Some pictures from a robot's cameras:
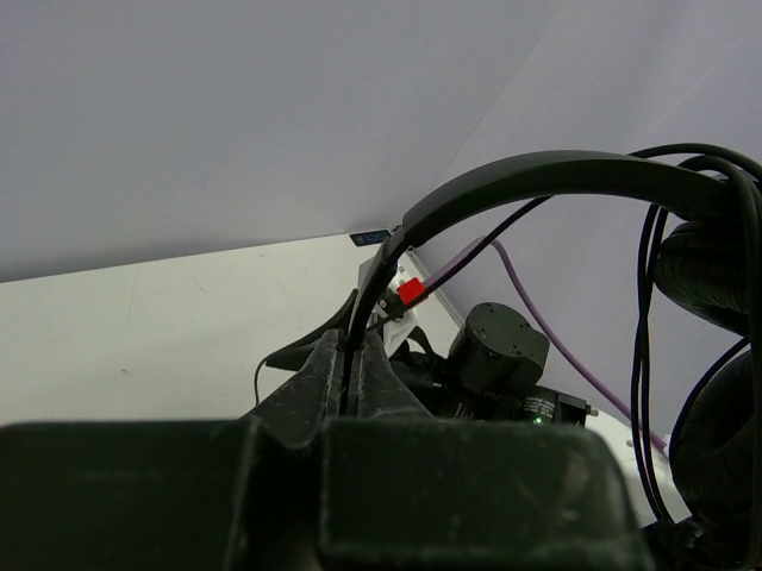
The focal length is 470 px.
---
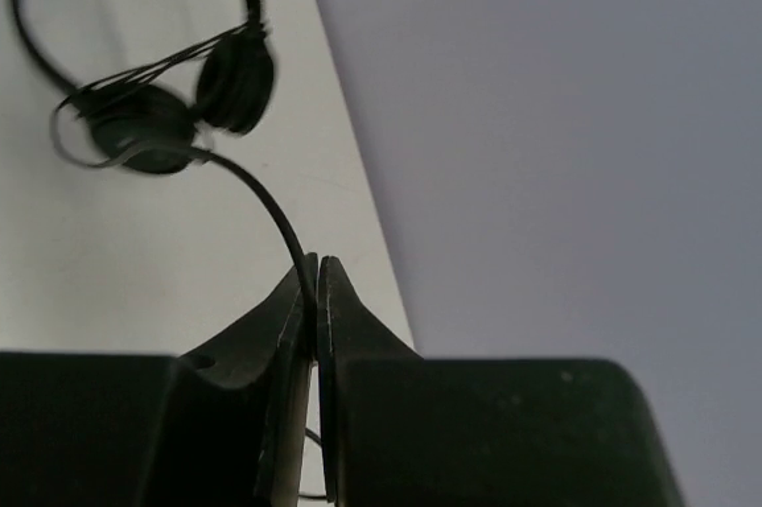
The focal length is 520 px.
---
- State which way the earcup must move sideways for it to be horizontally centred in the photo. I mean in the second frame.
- Right.
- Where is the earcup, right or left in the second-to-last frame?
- Right.
